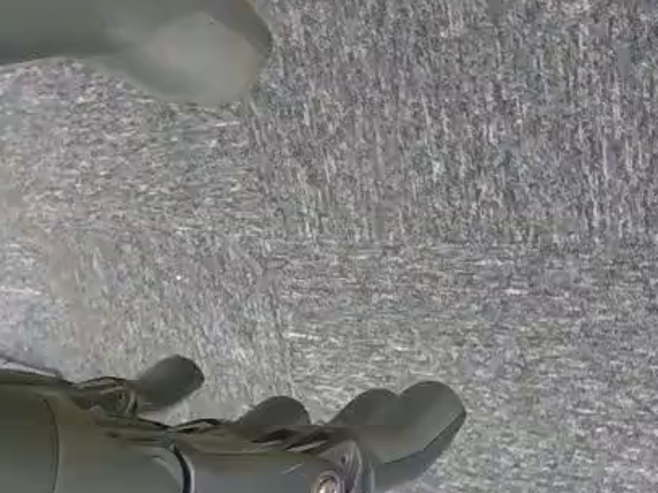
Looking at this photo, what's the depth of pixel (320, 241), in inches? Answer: About 33.1 in from the camera.
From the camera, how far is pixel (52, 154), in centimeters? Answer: Pixel (52, 154) sits about 106.8 cm away.
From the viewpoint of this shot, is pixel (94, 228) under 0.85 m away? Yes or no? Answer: No
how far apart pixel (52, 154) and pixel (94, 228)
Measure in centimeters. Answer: Roughly 13.4 cm.
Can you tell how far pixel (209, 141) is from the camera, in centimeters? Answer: It's roughly 88.3 cm from the lens.
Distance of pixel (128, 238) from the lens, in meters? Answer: 1.034 m.
